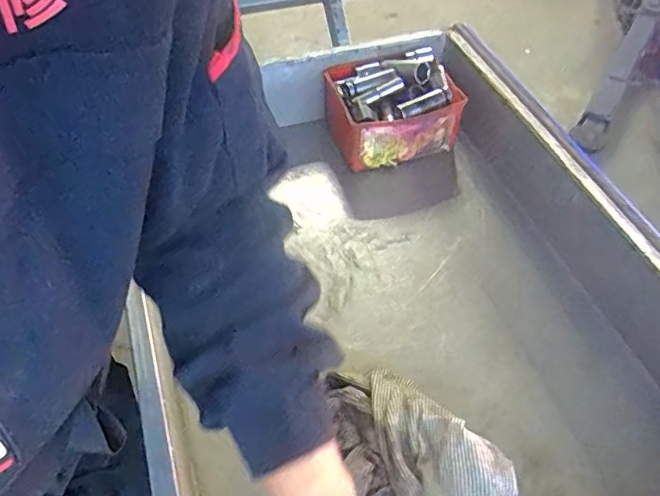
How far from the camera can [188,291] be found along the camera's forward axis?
0.38 metres

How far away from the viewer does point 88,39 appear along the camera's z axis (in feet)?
0.67

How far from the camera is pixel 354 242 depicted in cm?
76.0

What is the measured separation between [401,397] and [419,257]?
22.7 centimetres

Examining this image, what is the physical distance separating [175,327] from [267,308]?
0.08 metres

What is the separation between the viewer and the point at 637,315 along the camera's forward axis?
638 millimetres

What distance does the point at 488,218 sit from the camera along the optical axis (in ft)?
2.60

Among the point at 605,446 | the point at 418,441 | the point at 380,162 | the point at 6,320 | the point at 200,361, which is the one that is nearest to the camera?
the point at 6,320

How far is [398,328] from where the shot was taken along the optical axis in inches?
26.56

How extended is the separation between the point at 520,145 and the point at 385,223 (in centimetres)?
21.2

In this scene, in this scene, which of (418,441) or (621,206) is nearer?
(418,441)

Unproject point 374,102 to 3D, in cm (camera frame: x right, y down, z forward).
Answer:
(6.5, -21.1, 82.4)

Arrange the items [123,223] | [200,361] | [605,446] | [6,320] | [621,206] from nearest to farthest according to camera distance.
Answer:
[6,320] < [123,223] < [200,361] < [605,446] < [621,206]

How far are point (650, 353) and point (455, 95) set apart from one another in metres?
0.42

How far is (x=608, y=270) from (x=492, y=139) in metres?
0.27

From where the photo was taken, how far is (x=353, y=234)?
0.77 meters

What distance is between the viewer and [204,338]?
15.02 inches

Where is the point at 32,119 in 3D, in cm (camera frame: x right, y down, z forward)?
(-10.7, -4.6, 20.4)

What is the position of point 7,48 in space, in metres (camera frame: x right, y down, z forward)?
(-0.109, -0.067, 0.192)

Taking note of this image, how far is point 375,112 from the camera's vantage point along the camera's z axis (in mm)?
806

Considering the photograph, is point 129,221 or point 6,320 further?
point 129,221

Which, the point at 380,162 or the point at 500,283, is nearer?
the point at 500,283

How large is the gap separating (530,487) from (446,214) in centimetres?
37.9
